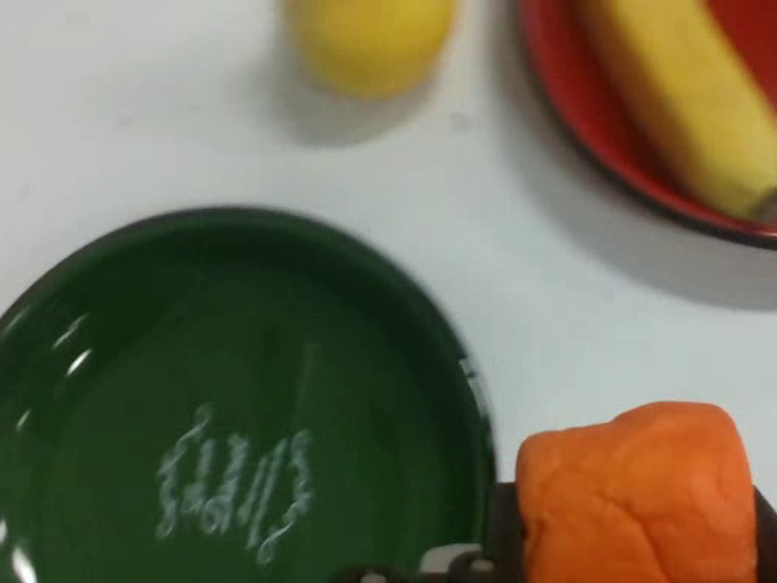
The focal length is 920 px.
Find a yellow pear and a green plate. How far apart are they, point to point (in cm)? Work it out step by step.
Yellow pear: at (369, 40), depth ≈ 35.2 cm
Green plate: at (118, 455), depth ≈ 36.9 cm
Offset in the image plane ≈ 19.0 cm
Depth offset = 36.9 - 35.2 = 1.7 cm
Distance = sqrt(offset in the image plane^2 + depth offset^2) = sqrt(19.0^2 + 1.7^2) = 19.1 cm
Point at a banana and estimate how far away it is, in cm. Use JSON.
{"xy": [683, 93], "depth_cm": 34.4}
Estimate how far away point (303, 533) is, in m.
0.356
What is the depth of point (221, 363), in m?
0.373
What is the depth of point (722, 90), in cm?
34.0
